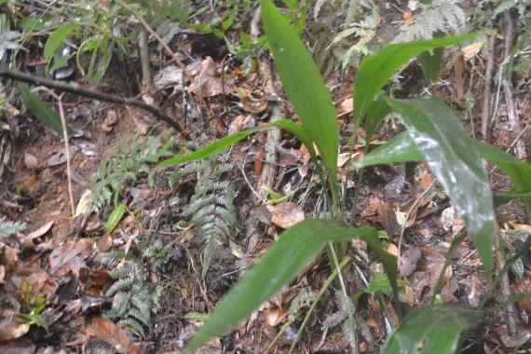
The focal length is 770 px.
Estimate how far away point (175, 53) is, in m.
1.696
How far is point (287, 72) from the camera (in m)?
1.047
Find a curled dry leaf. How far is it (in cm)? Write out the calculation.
Position in the image: (112, 335)
Endpoints: (91, 322), (138, 352)
Apparent size = sqrt((138 - 91)**2 + (352 - 322)**2) = 56 px
Actual size ~ 9.5 cm
Depth = focal length * actual size / apparent size = 770 * 9.5 / 56 = 130.6 cm
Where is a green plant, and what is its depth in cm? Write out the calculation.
Position in the image: (212, 215)
Endpoints: (205, 278), (209, 161)
Apparent size = sqrt((209 - 205)**2 + (278 - 161)**2) = 117 px
Actual size ~ 20.6 cm
Depth = focal length * actual size / apparent size = 770 * 20.6 / 117 = 135.6 cm
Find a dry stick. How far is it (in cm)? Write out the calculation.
Position in the image: (276, 115)
Endpoints: (259, 7), (272, 186)
Apparent size = sqrt((272 - 259)**2 + (186 - 7)**2) = 179 px
Actual size ~ 33.9 cm
Depth = focal length * actual size / apparent size = 770 * 33.9 / 179 = 145.8 cm
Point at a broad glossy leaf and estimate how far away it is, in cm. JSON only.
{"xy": [303, 84], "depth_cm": 104.8}
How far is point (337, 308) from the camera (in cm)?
125.4
